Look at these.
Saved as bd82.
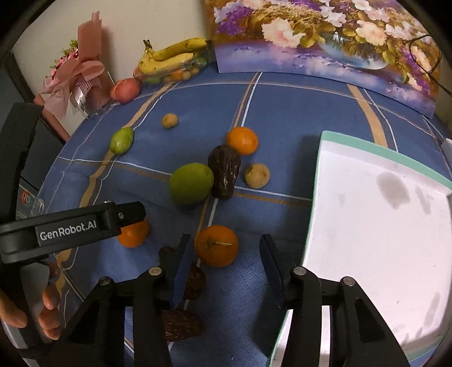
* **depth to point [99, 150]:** 0.295 m.
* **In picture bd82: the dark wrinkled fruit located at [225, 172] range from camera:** 0.164 m.
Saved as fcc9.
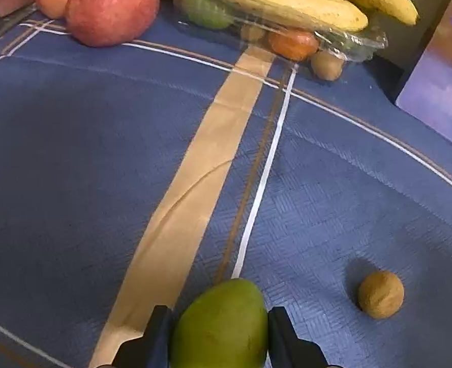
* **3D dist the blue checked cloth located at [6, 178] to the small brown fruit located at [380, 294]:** 0.211 m.
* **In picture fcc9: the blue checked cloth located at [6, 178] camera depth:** 0.145 m.
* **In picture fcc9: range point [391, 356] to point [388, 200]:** 0.101 m.
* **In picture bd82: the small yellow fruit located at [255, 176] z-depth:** 0.166 m.
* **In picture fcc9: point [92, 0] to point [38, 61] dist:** 0.066 m.
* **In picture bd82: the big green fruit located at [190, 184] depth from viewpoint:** 0.157 m.
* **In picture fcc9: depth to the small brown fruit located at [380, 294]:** 0.136 m.
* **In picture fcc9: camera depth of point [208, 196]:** 0.163 m.
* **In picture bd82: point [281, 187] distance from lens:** 0.173 m.
